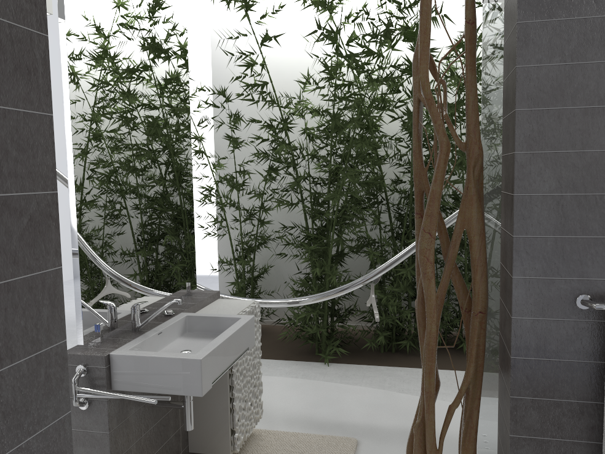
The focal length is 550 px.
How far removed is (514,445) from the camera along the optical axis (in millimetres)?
1810

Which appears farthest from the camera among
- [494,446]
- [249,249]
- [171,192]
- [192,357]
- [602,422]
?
[249,249]

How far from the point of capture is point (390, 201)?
19.4ft

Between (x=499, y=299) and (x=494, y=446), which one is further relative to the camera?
(x=494, y=446)

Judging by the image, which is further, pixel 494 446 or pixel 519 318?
pixel 494 446

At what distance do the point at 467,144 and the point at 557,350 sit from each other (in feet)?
2.41

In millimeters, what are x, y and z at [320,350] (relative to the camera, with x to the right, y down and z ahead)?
(179, 1222, 5383)

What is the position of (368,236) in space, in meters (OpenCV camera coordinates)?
(0.64, 0.09, 5.24)

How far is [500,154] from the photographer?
2.07 m

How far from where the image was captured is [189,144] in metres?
3.17

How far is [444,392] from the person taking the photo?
420 cm

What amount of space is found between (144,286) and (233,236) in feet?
12.1

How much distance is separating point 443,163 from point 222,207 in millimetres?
4232

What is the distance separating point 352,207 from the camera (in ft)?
16.6

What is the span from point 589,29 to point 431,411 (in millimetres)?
1345

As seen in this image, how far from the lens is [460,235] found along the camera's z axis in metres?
1.91

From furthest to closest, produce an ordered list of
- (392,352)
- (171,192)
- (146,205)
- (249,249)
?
1. (249,249)
2. (392,352)
3. (171,192)
4. (146,205)

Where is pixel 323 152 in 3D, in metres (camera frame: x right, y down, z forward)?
(0.23, -0.82, 6.02)

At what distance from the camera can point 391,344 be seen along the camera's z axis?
5294 mm

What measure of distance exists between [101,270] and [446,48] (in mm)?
4524

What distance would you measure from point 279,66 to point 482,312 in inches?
186

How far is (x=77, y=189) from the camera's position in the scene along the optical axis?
2.16m

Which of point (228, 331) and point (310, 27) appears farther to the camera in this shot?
point (310, 27)
